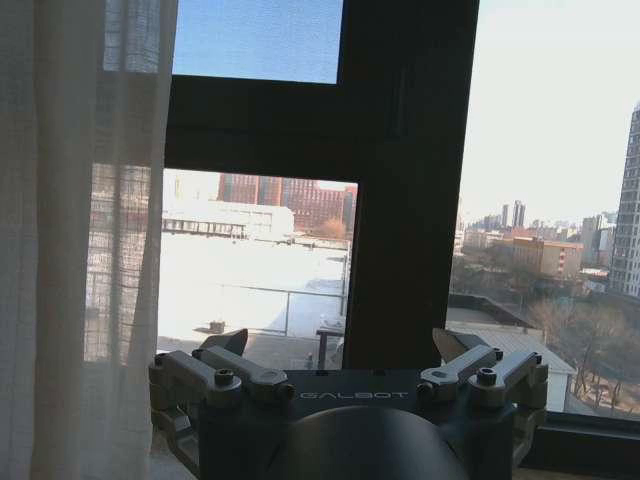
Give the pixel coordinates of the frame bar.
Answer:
(405, 191)

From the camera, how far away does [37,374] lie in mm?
525

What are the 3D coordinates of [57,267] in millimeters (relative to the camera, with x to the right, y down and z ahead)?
(-358, 31, 523)

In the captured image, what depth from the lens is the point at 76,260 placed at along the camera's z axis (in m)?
0.533

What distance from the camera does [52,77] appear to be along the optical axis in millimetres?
491

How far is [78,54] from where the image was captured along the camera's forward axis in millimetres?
504

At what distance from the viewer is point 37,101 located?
19.23 inches

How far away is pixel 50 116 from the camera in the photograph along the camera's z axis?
0.494 meters

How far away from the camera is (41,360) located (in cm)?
52.5

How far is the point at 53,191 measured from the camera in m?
0.508
